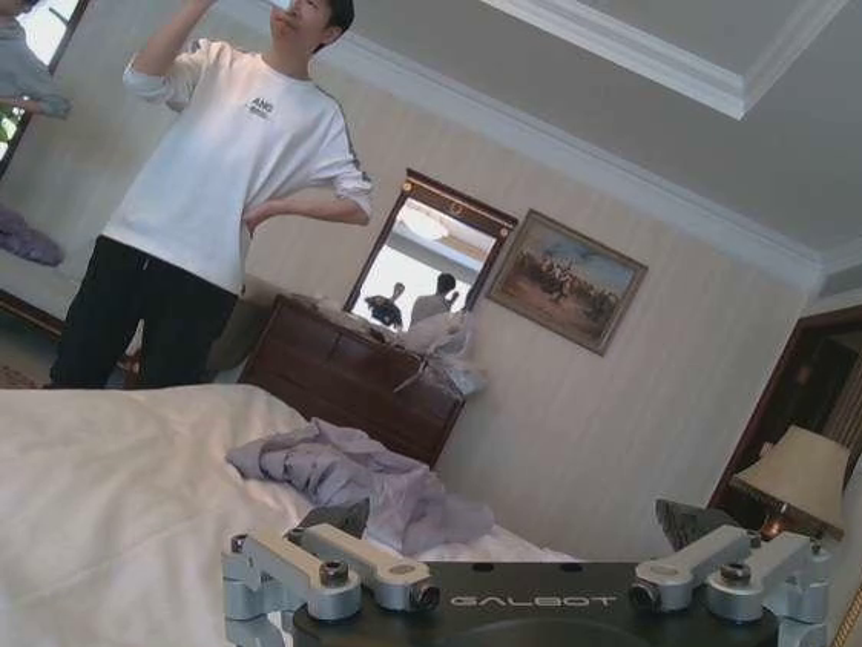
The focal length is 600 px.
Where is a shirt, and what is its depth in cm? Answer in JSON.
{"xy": [256, 137], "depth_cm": 155.3}
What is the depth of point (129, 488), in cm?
80.0
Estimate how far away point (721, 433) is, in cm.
358.3
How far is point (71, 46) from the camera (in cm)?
375.7
